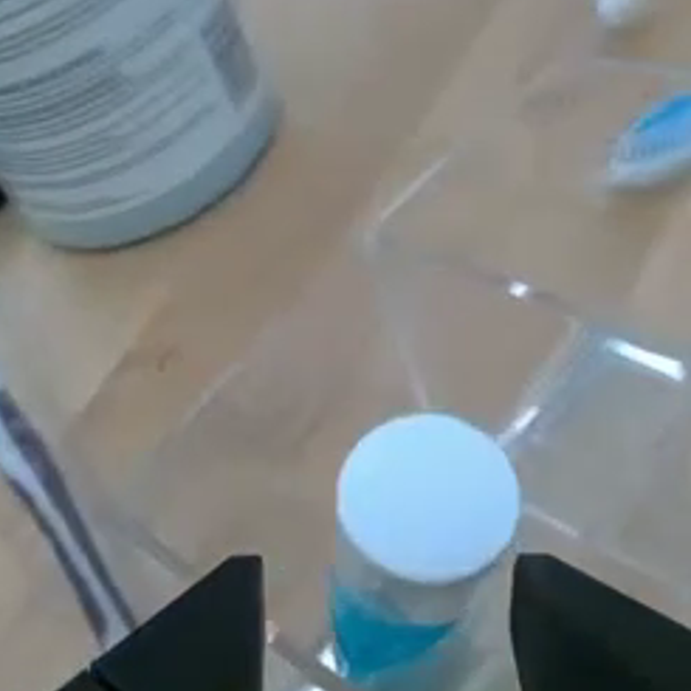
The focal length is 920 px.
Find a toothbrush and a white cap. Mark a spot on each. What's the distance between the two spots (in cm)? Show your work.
Toothbrush: at (675, 133), depth ~ 26.9 cm
White cap: at (424, 489), depth ~ 12.2 cm
Offset across the image ~ 13.4 cm
Depth offset = 26.9 - 12.2 = 14.7 cm
Straight-line distance = sqrt(offset across the image**2 + depth offset**2) = sqrt(13.4**2 + 14.7**2) = 19.9 cm
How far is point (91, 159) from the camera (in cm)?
29.6
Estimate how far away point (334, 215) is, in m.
0.301
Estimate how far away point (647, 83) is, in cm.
28.8
